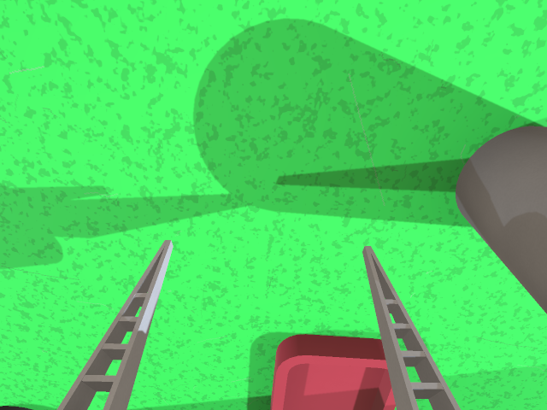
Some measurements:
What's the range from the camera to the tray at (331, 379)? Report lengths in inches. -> 8.8 in.
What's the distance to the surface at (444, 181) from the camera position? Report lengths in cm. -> 15.8 cm.
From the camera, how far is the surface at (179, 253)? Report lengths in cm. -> 18.0 cm.
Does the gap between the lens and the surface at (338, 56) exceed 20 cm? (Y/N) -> N.
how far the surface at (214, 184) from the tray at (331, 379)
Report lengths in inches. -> 6.8 in.
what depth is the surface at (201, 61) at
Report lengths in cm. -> 13.5 cm.
